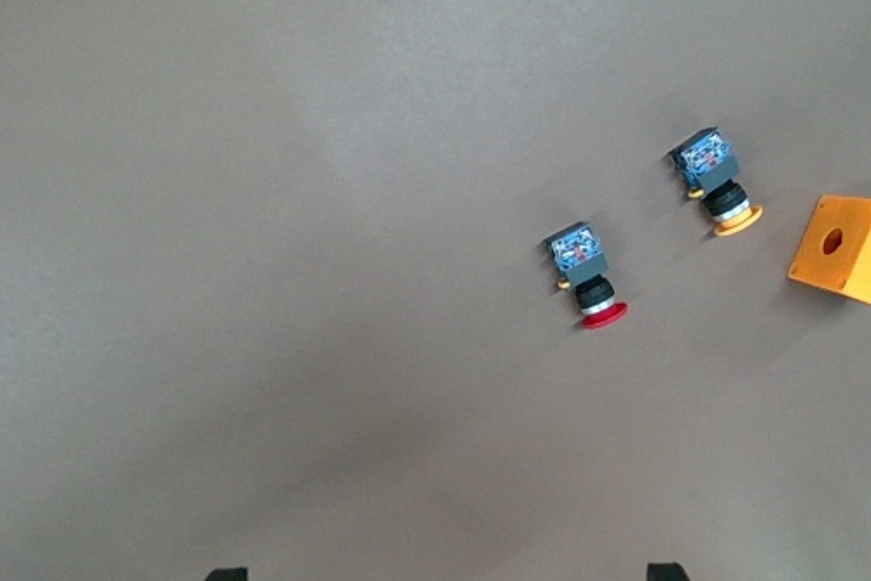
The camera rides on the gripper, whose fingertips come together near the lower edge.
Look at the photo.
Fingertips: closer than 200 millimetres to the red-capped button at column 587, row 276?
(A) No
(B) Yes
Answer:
(A) No
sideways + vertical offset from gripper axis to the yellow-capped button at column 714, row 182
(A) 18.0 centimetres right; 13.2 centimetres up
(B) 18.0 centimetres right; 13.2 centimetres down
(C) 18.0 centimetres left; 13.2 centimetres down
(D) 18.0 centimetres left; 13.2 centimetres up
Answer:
(A) 18.0 centimetres right; 13.2 centimetres up
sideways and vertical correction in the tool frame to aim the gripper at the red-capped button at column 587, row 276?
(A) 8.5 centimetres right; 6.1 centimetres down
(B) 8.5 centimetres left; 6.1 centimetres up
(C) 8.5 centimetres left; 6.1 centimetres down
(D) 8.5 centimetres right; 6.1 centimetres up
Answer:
(D) 8.5 centimetres right; 6.1 centimetres up
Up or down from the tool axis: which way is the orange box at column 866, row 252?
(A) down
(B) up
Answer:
(B) up
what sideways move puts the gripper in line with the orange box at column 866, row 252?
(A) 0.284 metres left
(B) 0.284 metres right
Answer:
(B) 0.284 metres right
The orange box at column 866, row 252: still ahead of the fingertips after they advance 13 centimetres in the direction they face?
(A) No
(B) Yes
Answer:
(B) Yes
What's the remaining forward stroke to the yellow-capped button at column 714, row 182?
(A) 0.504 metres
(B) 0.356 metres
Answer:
(B) 0.356 metres
